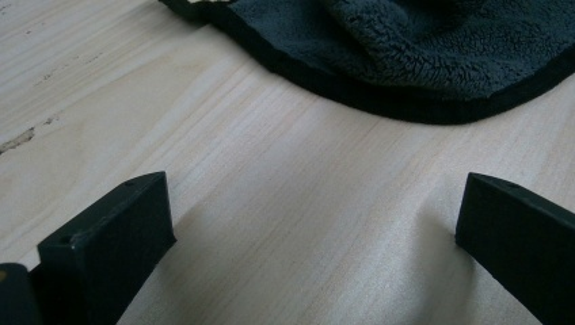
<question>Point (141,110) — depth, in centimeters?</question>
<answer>12.0</answer>
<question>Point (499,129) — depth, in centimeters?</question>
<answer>11.6</answer>
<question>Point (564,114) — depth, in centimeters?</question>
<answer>11.9</answer>
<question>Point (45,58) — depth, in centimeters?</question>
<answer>13.3</answer>
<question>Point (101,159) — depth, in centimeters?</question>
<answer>11.0</answer>
